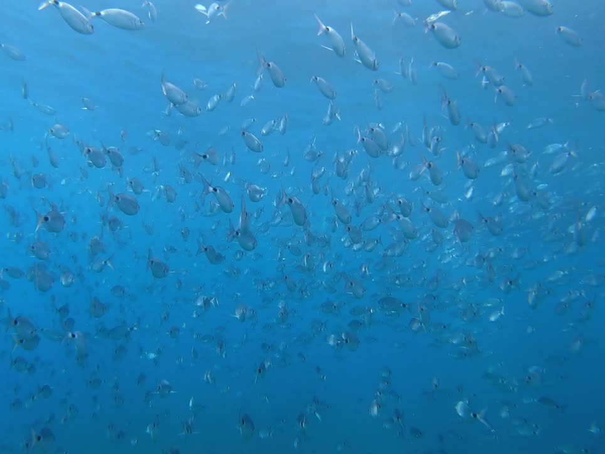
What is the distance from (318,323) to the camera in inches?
567

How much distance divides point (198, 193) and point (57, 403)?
1690cm

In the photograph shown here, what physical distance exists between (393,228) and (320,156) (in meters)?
3.59

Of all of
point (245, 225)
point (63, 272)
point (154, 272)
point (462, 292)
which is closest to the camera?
point (245, 225)

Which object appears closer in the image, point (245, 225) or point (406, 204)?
point (245, 225)

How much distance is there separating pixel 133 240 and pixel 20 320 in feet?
233

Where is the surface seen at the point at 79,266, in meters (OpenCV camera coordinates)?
(-8.29, 1.47, 14.54)

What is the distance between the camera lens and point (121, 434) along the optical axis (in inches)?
419

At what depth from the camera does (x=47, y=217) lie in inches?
252

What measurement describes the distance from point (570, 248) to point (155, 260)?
10945 millimetres

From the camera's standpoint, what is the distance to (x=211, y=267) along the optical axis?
5457cm

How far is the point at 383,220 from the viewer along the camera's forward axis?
9374mm

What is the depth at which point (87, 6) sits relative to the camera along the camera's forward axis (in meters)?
15.9

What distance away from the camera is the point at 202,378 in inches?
1010

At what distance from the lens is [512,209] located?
1779 cm

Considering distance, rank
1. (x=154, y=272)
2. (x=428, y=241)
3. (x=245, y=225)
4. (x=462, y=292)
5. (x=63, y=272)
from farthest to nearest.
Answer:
(x=462, y=292) > (x=428, y=241) > (x=63, y=272) > (x=154, y=272) > (x=245, y=225)

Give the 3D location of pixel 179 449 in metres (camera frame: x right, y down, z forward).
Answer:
(-4.48, 8.12, 14.55)

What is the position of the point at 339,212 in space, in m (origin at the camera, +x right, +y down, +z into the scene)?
(0.65, -0.27, 7.39)

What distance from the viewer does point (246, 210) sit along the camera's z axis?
5.88m

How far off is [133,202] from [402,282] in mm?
10507

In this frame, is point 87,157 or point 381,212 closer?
point 87,157

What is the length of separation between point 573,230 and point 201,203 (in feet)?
38.8
